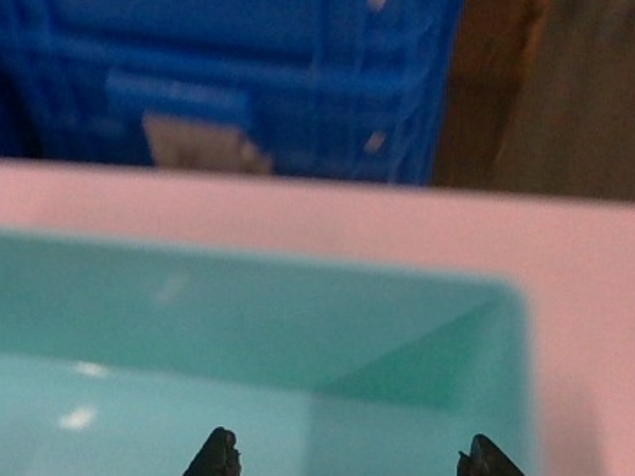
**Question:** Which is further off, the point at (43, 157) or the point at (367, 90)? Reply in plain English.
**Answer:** The point at (43, 157) is more distant.

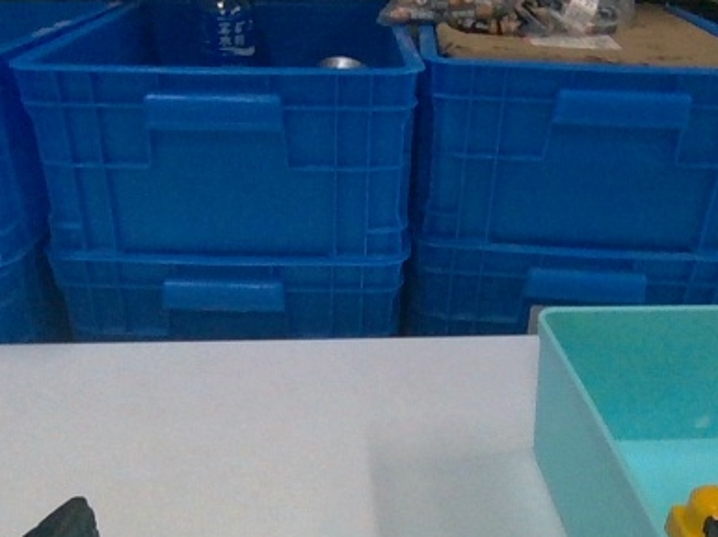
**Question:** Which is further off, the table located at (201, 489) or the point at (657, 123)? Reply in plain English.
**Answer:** The point at (657, 123) is more distant.

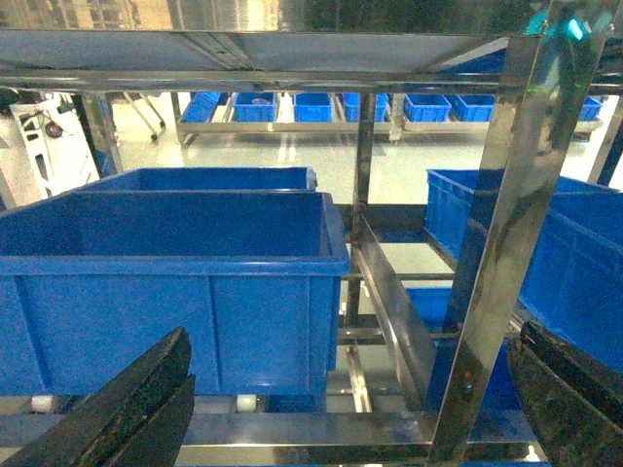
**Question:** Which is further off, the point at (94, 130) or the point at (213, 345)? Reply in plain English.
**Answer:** The point at (94, 130) is more distant.

